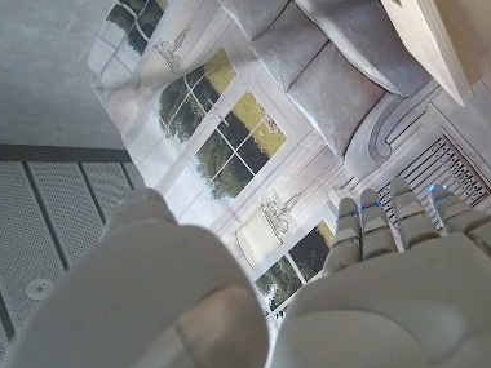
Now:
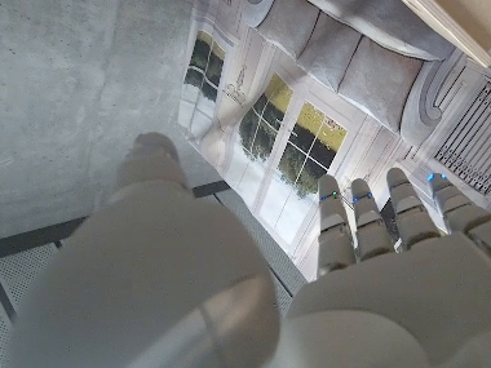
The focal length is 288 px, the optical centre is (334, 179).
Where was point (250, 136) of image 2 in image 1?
[171, 108]
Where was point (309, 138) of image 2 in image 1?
[242, 133]
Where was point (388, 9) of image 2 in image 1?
[362, 23]
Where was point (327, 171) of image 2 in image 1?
[254, 176]
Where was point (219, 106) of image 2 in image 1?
[144, 61]
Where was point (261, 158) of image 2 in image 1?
[179, 138]
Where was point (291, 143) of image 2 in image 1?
[219, 132]
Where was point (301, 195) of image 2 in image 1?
[216, 195]
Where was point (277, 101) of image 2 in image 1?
[215, 78]
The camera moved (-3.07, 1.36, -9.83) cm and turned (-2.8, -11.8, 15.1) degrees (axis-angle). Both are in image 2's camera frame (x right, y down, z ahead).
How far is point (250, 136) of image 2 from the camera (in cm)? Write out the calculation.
Match in image 1: (171, 108)
Lens distortion: small, but non-square pixels can throw off triangulation
Estimated depth: about 93.9 cm
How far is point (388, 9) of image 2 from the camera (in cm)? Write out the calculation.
Match in image 1: (362, 23)
Lens distortion: small, but non-square pixels can throw off triangulation
Estimated depth: about 66.5 cm
